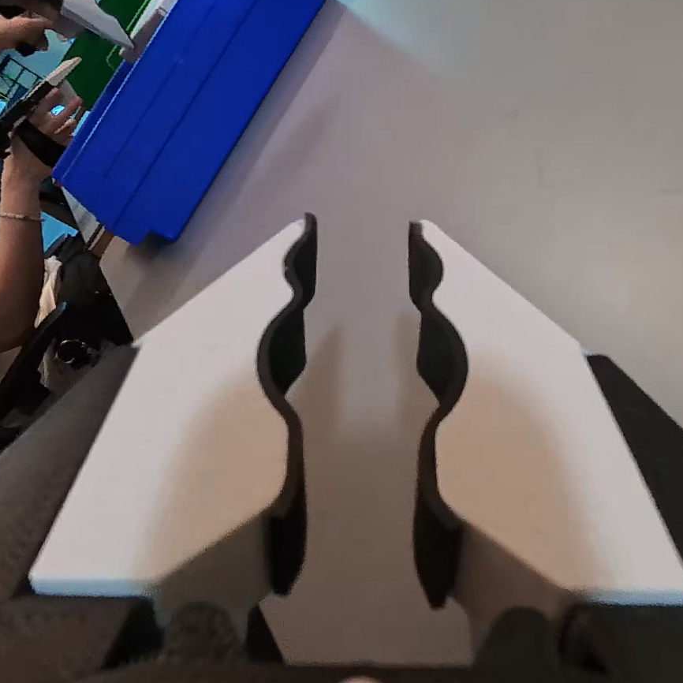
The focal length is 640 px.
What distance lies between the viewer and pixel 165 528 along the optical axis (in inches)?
2.82

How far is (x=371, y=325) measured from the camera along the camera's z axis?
0.828ft

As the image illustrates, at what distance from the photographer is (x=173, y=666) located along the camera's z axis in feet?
0.189

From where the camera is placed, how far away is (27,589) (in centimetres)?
6.7

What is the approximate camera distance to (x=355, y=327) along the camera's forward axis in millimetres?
261

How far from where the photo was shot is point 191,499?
0.074 m

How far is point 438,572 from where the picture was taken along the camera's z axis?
0.080 meters

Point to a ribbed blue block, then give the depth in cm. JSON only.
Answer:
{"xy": [199, 87], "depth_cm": 51.5}
